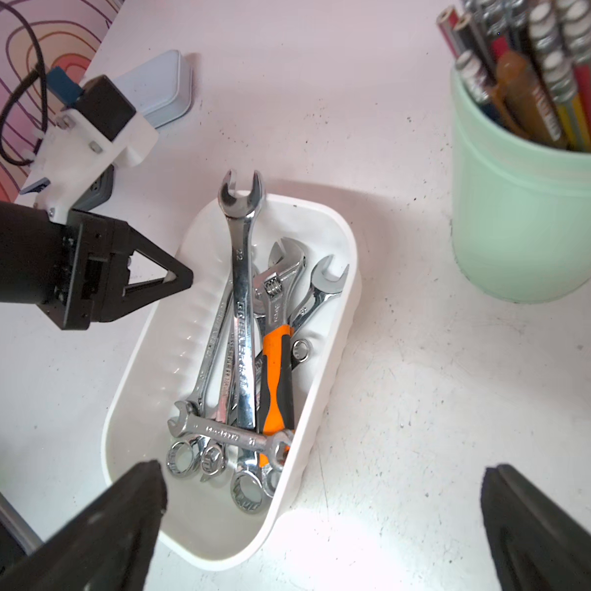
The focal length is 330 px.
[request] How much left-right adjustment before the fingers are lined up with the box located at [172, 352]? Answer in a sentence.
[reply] Relative to the jaws, the side-to-side position of the box located at [172, 352] is 148 mm left.
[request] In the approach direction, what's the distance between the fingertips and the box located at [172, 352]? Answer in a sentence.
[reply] Looking down the gripper's axis, the fingertips are behind the box located at [172, 352] by 188 mm.
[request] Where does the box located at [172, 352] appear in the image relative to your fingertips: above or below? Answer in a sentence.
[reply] The box located at [172, 352] appears above the fingertips in the image.
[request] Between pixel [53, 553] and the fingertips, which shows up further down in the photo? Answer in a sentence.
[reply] In the photo, pixel [53, 553] appears further down.
